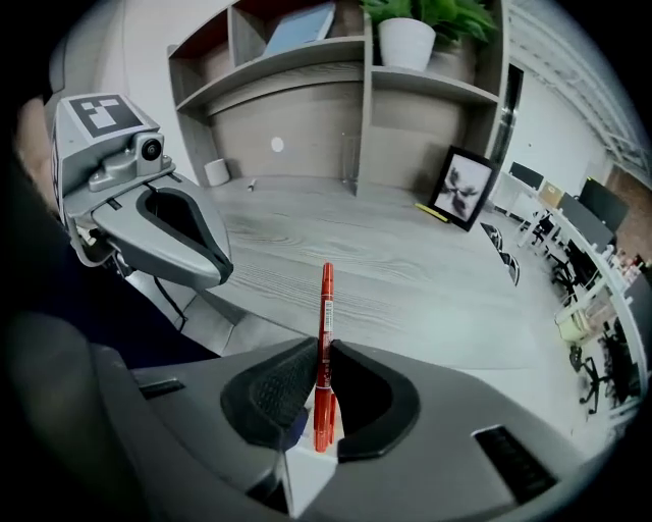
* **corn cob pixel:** corn cob not found
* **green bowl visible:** no
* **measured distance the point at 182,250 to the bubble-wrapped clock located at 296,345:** not visible
* **can see the desk:** yes
* **the red pen located at 327,297 → the point at 283,242 length:** 6 inches
